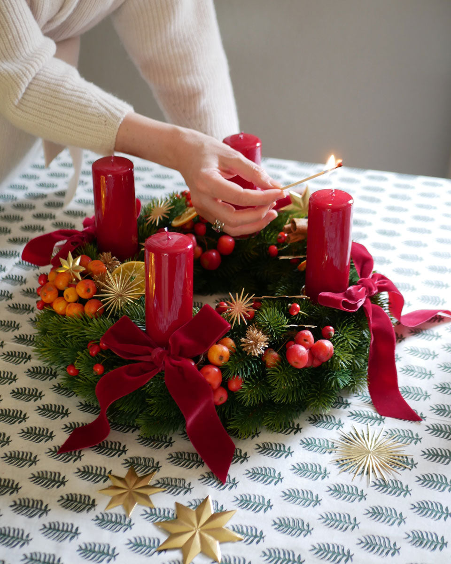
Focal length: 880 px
### Identify the larger of the glossy red candle at [328, 242] and the red berry bunch at [309, 349]. Answer in JSON.
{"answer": "glossy red candle"}

### Can I get the width of the glossy red candle at [328, 242]? Report lengths in inches. Answer in JSON.
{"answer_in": 2.0}

### Straight-line distance, the dried orange slice at [133, 273] to the glossy red candle at [328, 242]? Report lengths in inches. Answer in JSON.
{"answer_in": 9.6}

